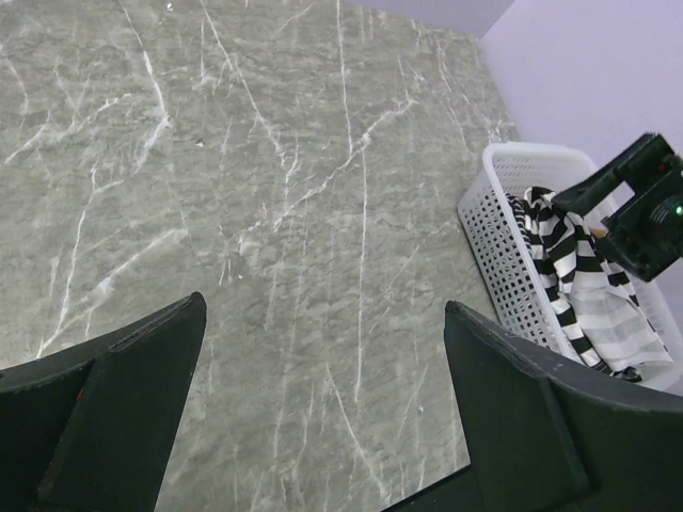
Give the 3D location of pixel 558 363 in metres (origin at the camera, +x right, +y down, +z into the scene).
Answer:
(0.048, 0.023, 0.090)

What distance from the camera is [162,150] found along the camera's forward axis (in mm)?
435

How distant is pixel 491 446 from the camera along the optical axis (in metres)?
0.102

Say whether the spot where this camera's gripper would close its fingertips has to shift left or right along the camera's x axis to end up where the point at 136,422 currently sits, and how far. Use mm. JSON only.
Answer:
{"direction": "left", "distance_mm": 43}

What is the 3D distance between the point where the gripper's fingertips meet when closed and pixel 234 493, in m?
0.282

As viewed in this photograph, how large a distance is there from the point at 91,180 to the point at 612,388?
43.5 cm

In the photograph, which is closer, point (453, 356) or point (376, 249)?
point (453, 356)

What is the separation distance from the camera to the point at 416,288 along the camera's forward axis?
1.722ft

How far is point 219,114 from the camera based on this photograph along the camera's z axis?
485 millimetres

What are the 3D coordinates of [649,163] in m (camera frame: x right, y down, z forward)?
(0.309, -0.095, 0.413)

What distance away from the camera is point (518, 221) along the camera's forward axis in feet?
1.811

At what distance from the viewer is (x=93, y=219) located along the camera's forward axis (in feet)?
1.242

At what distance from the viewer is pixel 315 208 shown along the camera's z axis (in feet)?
1.637

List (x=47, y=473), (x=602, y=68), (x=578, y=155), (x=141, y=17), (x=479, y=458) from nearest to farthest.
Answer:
1. (x=47, y=473)
2. (x=479, y=458)
3. (x=141, y=17)
4. (x=578, y=155)
5. (x=602, y=68)

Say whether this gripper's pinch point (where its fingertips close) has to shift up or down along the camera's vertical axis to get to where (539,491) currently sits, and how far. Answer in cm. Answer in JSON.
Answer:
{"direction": "down", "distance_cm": 2.6}

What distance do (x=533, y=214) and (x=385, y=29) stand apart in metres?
0.412

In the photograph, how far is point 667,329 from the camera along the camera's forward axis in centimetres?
58.1

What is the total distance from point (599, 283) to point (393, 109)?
38.0cm

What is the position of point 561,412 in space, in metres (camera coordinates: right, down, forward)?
(0.038, 0.026, 0.070)

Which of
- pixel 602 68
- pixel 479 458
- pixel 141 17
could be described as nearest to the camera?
pixel 479 458

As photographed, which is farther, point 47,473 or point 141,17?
point 141,17

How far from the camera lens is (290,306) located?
437mm

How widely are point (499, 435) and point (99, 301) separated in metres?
0.356

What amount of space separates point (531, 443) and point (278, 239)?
1.303ft

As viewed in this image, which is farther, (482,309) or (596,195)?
(482,309)

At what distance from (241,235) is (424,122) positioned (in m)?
0.376

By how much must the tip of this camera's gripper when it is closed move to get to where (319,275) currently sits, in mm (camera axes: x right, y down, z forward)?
(-17, 1, 317)
